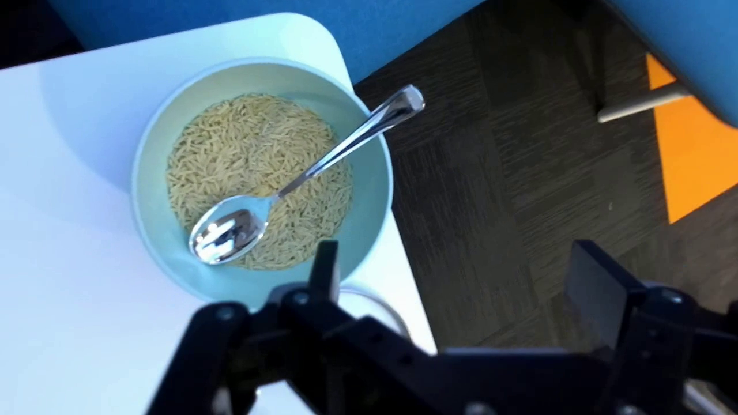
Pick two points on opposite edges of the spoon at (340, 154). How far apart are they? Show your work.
Real size ≈ 16.8 cm
Opposite edges: (193, 254), (423, 100)
Size in the image = √((423 − 193)² + (254 − 100)²) = 277 px
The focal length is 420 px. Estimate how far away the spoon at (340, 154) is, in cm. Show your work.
Distance from the camera = focal length × real size ÷ size in the image = 420 × 16.8 ÷ 277 = 25.5 cm
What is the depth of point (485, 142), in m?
1.131
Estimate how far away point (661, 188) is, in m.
1.374
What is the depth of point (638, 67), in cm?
124.1
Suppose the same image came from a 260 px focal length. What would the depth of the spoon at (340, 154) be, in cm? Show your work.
Distance from the camera = focal length × real size ÷ size in the image = 260 × 16.8 ÷ 277 = 15.8 cm
